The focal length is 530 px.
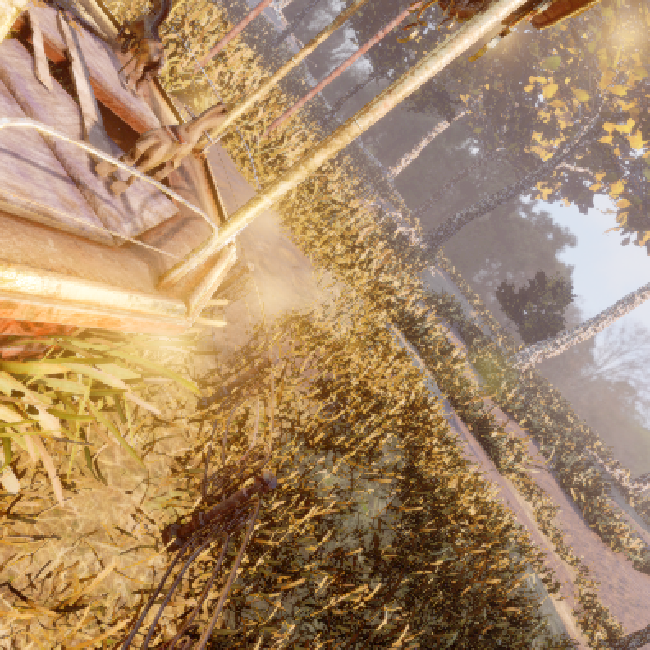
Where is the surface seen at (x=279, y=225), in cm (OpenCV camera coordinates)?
(-100, -209, 1109)

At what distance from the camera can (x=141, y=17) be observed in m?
6.12

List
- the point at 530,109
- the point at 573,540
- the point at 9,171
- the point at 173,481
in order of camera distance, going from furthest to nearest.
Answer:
the point at 530,109, the point at 573,540, the point at 173,481, the point at 9,171

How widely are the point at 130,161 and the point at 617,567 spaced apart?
2019 cm

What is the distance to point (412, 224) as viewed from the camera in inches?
2158

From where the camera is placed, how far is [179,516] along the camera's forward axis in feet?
16.2

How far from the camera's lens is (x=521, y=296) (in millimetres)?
36039

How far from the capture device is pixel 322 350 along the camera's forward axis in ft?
28.5

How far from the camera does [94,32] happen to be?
644 cm

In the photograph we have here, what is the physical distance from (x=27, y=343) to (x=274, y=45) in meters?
58.1

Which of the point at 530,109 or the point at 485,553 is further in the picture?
the point at 530,109

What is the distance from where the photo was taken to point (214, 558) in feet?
15.1

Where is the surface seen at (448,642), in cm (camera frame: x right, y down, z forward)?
(146, 382, 644)

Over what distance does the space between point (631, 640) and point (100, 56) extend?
1395 cm

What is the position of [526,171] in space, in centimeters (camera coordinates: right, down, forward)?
(2034, -1574, 5658)

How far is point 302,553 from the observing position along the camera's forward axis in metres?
5.78

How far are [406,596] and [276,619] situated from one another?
201 cm

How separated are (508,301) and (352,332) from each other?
29515 millimetres

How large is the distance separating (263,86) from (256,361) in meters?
3.61

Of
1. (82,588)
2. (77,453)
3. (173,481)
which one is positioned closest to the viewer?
(82,588)

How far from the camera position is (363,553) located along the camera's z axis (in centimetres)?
618

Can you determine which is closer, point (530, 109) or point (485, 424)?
point (485, 424)

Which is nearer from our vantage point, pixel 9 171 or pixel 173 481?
pixel 9 171
